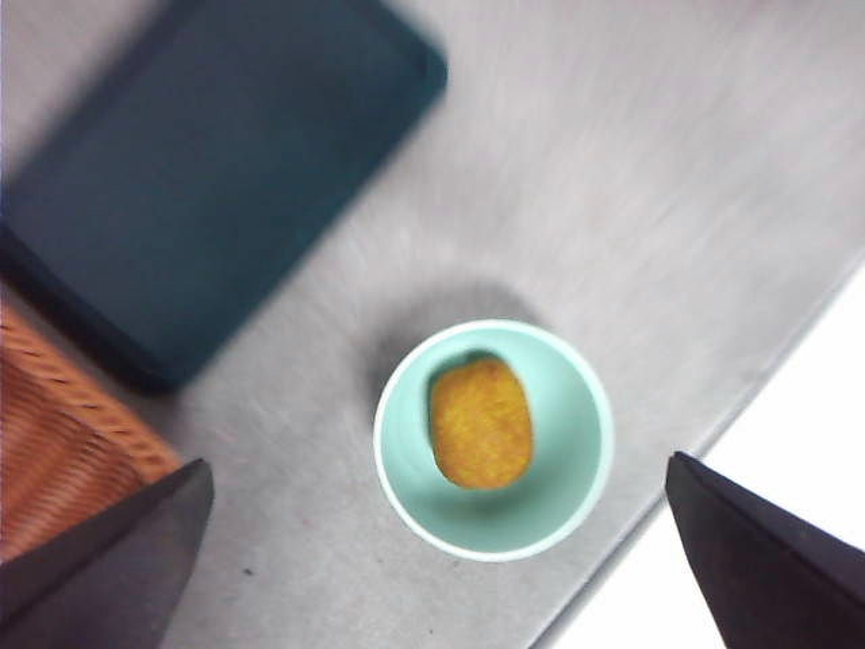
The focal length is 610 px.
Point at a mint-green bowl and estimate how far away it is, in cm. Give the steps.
Pixel: (508, 523)
Edge pixels: (493, 321), (493, 560)
Apparent size = 560 - 321 = 239 px
Actual size: about 12.2 cm
Depth = focal length * actual size / apparent size = 610 * 12.2 / 239 = 31.1 cm
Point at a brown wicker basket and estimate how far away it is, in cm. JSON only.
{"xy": [76, 453], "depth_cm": 35.6}
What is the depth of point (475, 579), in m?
0.365
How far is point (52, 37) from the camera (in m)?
0.374
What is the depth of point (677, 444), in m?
0.367
